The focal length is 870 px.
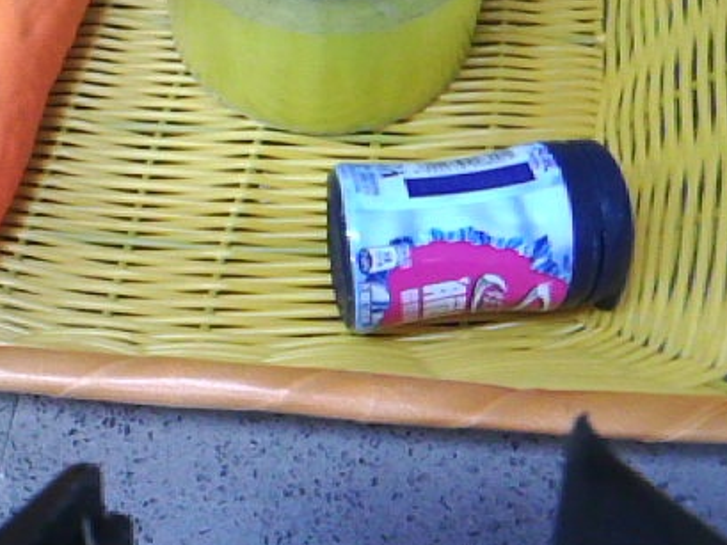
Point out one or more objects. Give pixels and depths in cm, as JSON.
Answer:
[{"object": "orange carrot", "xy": [9, 63], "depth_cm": 27.2}, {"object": "small can", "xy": [479, 236], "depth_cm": 23.0}]

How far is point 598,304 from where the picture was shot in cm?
25.4

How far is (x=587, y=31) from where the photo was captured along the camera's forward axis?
0.321 m

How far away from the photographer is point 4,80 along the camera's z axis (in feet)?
0.884

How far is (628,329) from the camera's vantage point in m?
0.251

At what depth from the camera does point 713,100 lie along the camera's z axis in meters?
0.263

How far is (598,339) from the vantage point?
0.252 meters

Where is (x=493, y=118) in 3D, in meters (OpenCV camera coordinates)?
(0.044, -0.053, 0.302)

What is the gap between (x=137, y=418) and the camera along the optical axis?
0.259 meters

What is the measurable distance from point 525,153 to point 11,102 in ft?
0.516

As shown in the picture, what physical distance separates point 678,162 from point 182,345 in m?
0.155

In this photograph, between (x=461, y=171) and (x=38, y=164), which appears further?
(x=38, y=164)

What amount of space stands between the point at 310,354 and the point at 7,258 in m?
0.102

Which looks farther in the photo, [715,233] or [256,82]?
[256,82]

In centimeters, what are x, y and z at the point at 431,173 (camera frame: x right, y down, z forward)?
(1.8, -2.7, 23.8)

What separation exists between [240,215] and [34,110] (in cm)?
7.3

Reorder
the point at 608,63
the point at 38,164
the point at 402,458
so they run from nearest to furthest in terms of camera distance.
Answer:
1. the point at 402,458
2. the point at 38,164
3. the point at 608,63

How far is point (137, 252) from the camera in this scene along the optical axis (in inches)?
10.84
